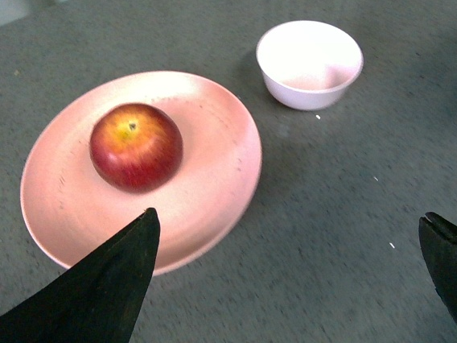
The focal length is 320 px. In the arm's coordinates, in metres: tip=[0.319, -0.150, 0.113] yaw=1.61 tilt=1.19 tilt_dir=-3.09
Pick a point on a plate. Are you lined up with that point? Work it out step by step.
Plate: at (72, 209)
Spot straight below the gripper: (269, 331)
Error right in the picture ≈ -0.182 m
Error up in the picture ≈ 0.096 m
Picture right, in the arm's axes = (cos(yaw), sin(yaw)) = (cos(1.61), sin(1.61)) = (-0.039, 0.999)
Picture up, in the arm's axes = (-sin(yaw), cos(yaw)) = (-0.999, -0.039)
Move = error right * picture right + error up * picture up = -0.182 * (-0.039, 0.999) + 0.096 * (-0.999, -0.039) = (-0.089, -0.186) m
Goal = tip + move = (0.319, -0.150) + (-0.089, -0.186) = (0.230, -0.336) m
Length of the move = sqrt((-0.089)^2 + (-0.186)^2) = 0.206 m
Lined up (within 0.02 m)? 0.206 >= 0.02, so no
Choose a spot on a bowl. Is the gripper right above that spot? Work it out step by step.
Bowl: at (310, 60)
Spot straight below the gripper: (269, 331)
Error right in the picture ≈ 0.055 m
Error up in the picture ≈ 0.300 m
Picture right, in the arm's axes = (cos(yaw), sin(yaw)) = (cos(1.61), sin(1.61)) = (-0.039, 0.999)
Picture up, in the arm's axes = (-sin(yaw), cos(yaw)) = (-0.999, -0.039)
Move = error right * picture right + error up * picture up = 0.055 * (-0.039, 0.999) + 0.300 * (-0.999, -0.039) = (-0.302, 0.043) m
Goal = tip + move = (0.319, -0.150) + (-0.302, 0.043) = (0.017, -0.107) m
Length of the move = sqrt((-0.302)^2 + 0.043^2) = 0.305 m
Lined up (within 0.02 m)? 0.305 >= 0.02, so no
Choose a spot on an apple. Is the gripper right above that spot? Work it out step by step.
Apple: at (134, 141)
Spot straight below the gripper: (269, 331)
Error right in the picture ≈ -0.109 m
Error up in the picture ≈ 0.121 m
Picture right, in the arm's axes = (cos(yaw), sin(yaw)) = (cos(1.61), sin(1.61)) = (-0.039, 0.999)
Picture up, in the arm's axes = (-sin(yaw), cos(yaw)) = (-0.999, -0.039)
Move = error right * picture right + error up * picture up = -0.109 * (-0.039, 0.999) + 0.121 * (-0.999, -0.039) = (-0.117, -0.114) m
Goal = tip + move = (0.319, -0.150) + (-0.117, -0.114) = (0.202, -0.264) m
Length of the move = sqrt((-0.117)^2 + (-0.114)^2) = 0.163 m
Lined up (within 0.02 m)? 0.163 >= 0.02, so no
